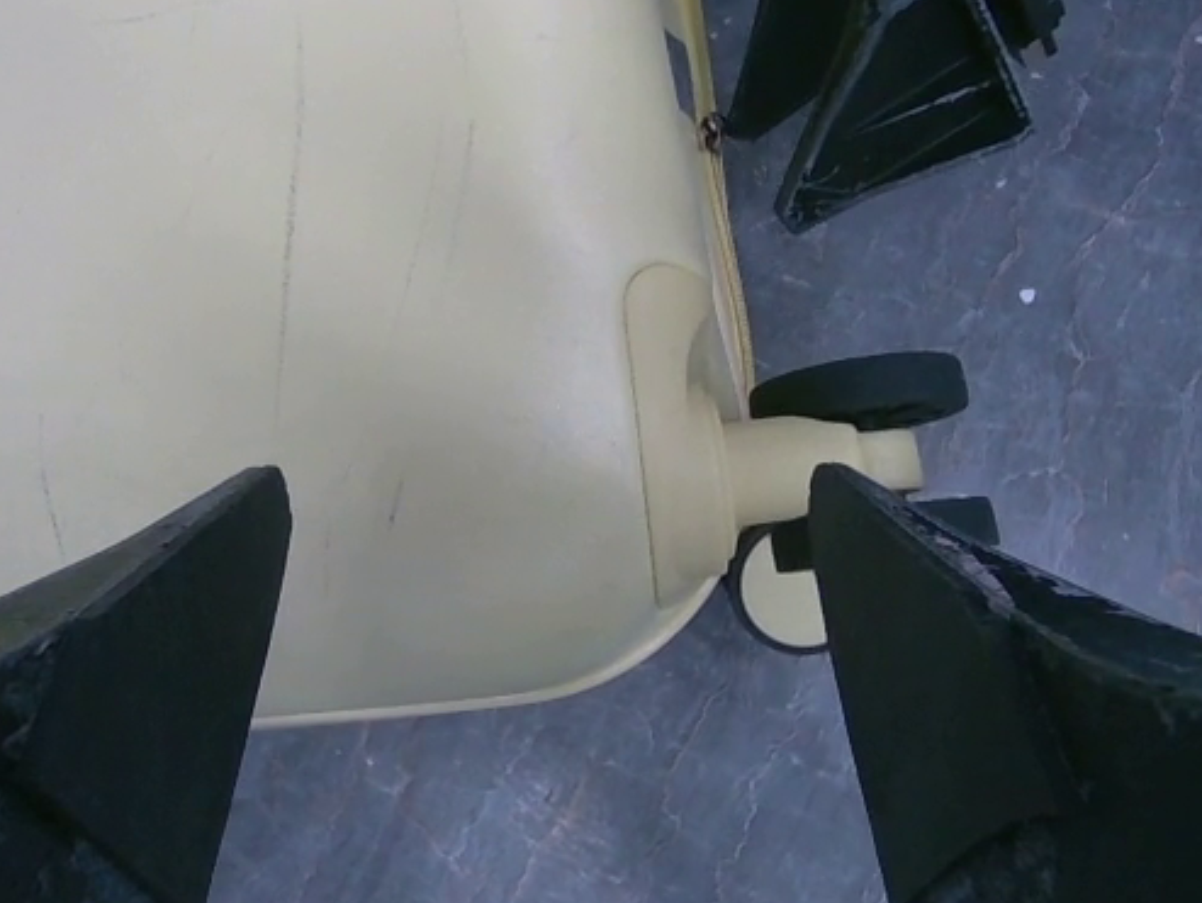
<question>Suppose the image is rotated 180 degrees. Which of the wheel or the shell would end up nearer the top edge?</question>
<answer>The wheel</answer>
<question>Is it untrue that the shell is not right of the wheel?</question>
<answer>No</answer>
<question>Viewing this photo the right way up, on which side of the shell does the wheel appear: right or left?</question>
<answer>Right</answer>
